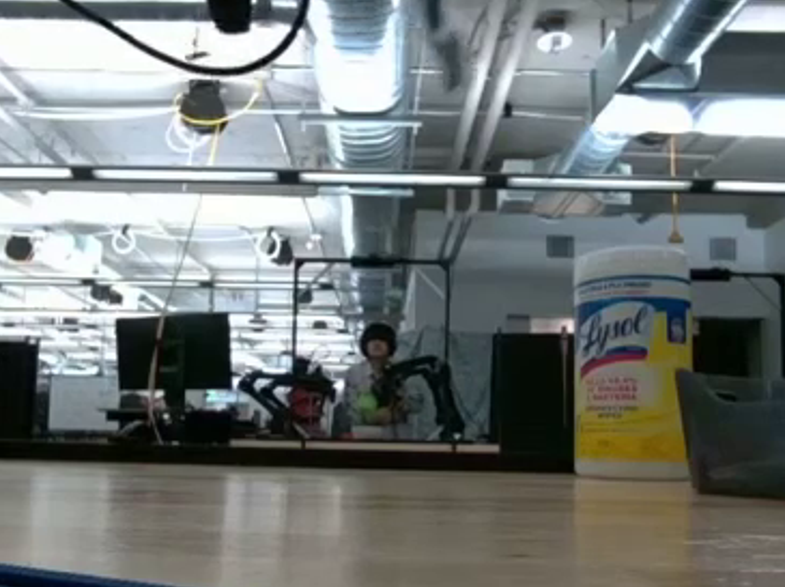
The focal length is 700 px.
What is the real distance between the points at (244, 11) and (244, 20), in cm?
0.6
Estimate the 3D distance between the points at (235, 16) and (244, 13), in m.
0.005
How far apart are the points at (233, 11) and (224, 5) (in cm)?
0.6
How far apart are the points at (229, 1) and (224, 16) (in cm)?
1.0
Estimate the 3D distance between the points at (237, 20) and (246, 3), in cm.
1.2
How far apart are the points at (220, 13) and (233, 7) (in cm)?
0.9
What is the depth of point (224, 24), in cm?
40.3
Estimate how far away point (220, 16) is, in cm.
39.7
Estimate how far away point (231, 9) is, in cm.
39.4
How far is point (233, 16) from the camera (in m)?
0.40
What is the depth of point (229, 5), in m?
0.39
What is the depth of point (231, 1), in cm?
38.9
